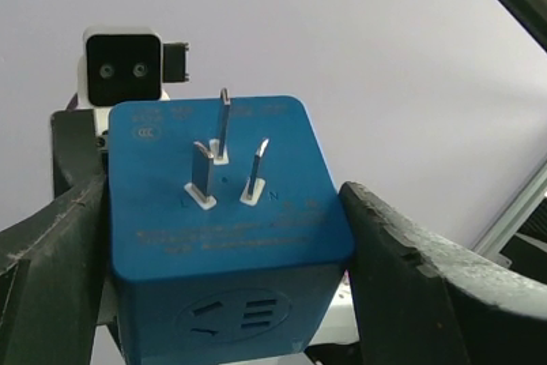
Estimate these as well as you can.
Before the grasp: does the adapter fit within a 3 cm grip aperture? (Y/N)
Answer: N.
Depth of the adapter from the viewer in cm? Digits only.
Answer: 13.0
